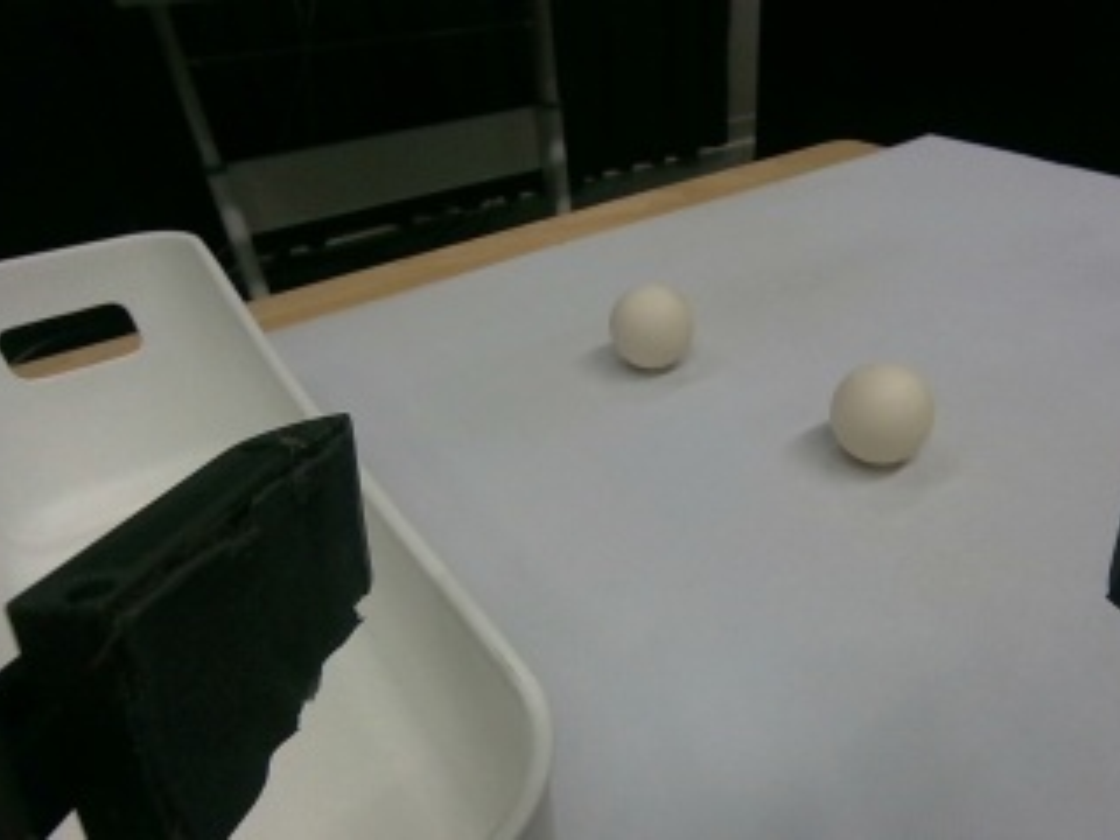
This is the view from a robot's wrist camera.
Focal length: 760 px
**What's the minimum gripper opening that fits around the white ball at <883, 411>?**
approximately 4cm

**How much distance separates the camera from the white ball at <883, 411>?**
approximately 28cm

